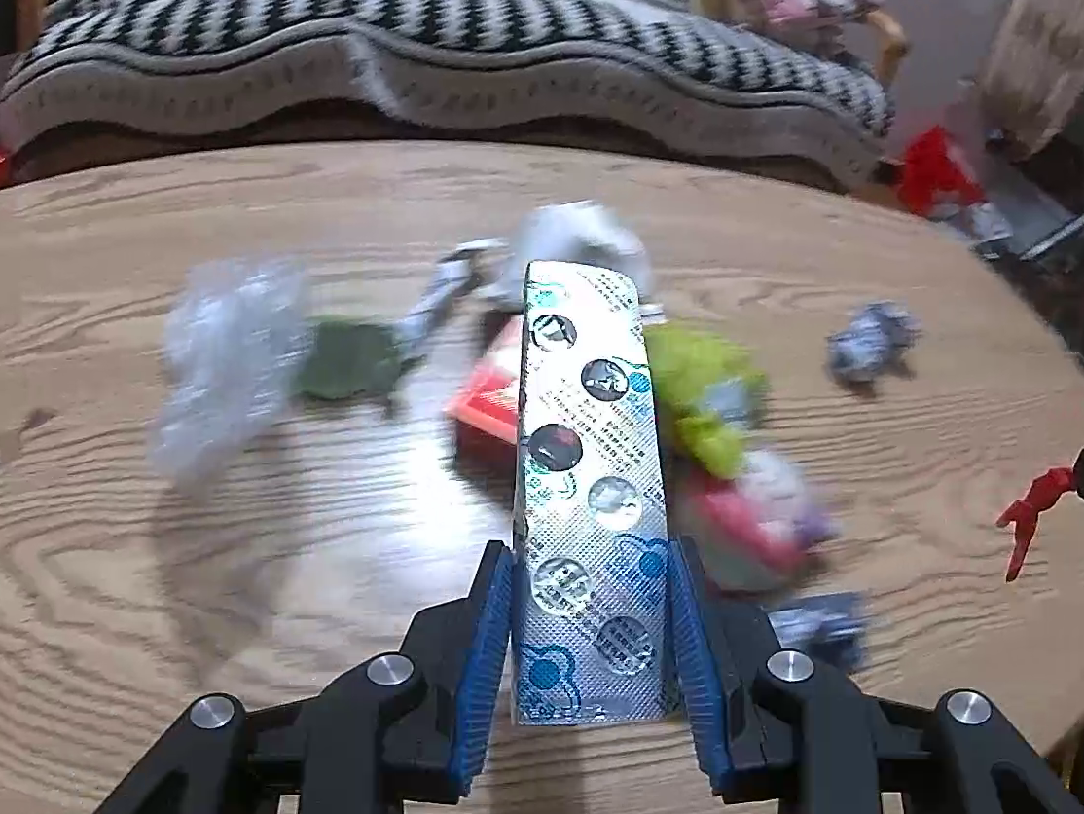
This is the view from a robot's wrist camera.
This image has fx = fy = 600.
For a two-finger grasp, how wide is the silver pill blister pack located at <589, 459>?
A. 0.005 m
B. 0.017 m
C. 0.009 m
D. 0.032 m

D.

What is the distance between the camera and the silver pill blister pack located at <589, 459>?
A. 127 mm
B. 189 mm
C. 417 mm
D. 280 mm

A.

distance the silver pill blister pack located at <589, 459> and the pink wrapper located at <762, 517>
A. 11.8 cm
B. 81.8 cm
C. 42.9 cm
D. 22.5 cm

A.

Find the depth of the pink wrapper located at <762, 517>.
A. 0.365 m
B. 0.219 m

B.

